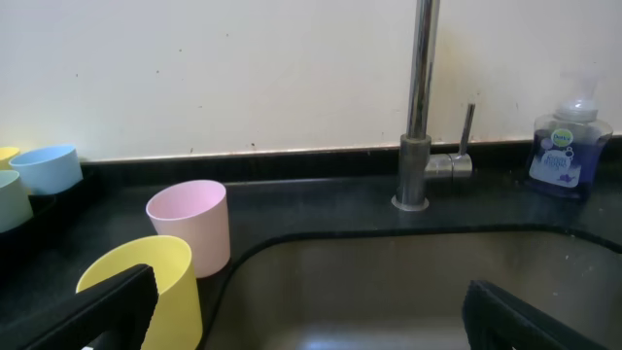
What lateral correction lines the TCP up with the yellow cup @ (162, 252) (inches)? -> 5.6in left, roughly.
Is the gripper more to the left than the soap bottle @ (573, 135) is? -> Yes.
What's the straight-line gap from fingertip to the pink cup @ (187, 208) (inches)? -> The fingertips are 11.8in from the pink cup @ (187, 208).
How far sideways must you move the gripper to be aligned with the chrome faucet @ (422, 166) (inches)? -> Looks like 4.4in right.
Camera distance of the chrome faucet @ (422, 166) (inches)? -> Its depth is about 14.6in.
